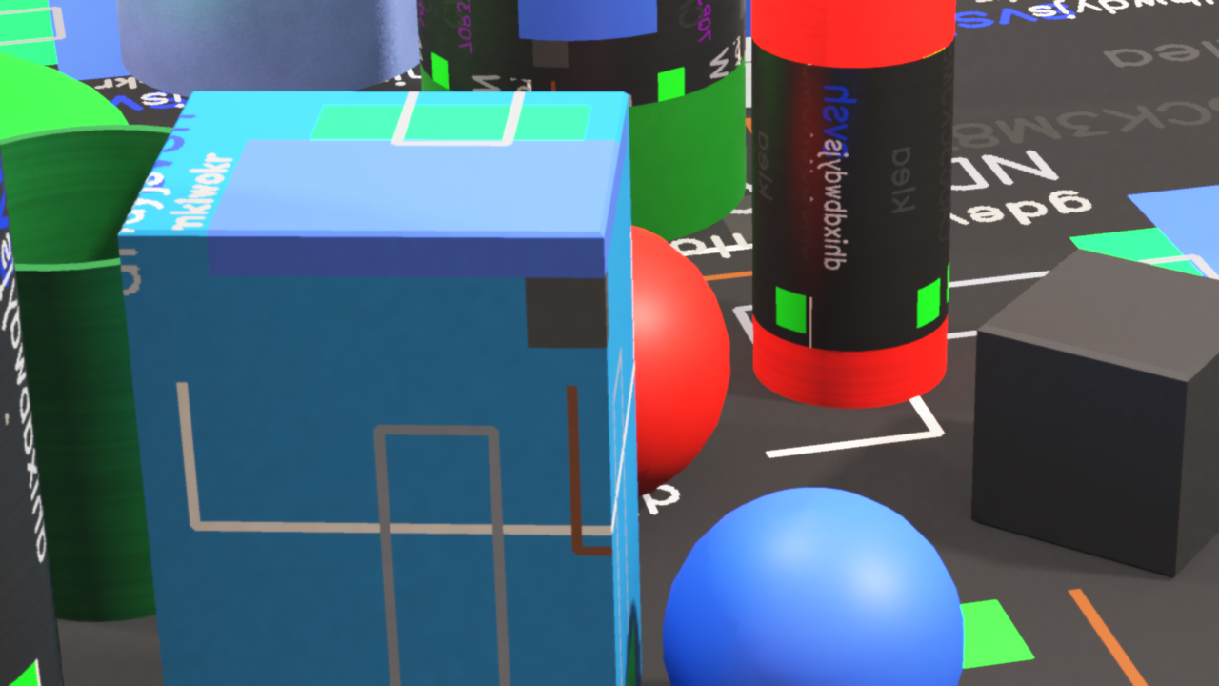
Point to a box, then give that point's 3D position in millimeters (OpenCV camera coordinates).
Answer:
[389,389], at (-38, 8, 527)

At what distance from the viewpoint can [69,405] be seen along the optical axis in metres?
0.620

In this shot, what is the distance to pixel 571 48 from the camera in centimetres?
79.1

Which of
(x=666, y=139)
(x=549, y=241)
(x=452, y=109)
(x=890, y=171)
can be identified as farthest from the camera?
(x=666, y=139)

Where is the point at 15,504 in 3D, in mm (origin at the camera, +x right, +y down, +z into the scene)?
(-101, 27, 525)

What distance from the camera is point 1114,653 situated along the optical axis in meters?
0.630

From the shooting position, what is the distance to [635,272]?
66.4 centimetres

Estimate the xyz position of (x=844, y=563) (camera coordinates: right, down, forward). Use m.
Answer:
(0.042, 0.040, 0.560)

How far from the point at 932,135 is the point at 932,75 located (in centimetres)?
1.5

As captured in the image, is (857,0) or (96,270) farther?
(857,0)

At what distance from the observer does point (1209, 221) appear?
2.702 ft

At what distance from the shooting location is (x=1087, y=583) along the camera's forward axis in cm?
65.5

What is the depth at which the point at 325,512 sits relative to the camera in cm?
53.8

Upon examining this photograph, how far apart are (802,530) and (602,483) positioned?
5.0 centimetres

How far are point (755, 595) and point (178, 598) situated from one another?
103 millimetres

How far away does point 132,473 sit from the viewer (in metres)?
0.632

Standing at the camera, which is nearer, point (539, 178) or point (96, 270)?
point (539, 178)

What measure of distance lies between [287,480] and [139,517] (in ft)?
0.363
